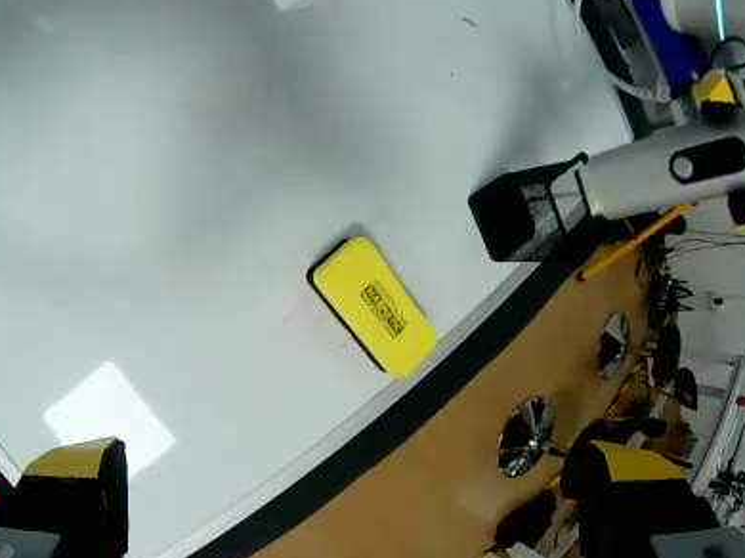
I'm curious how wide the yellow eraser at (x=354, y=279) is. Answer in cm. 5.2 centimetres
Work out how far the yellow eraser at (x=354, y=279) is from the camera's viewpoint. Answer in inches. It's 11.2 inches away.
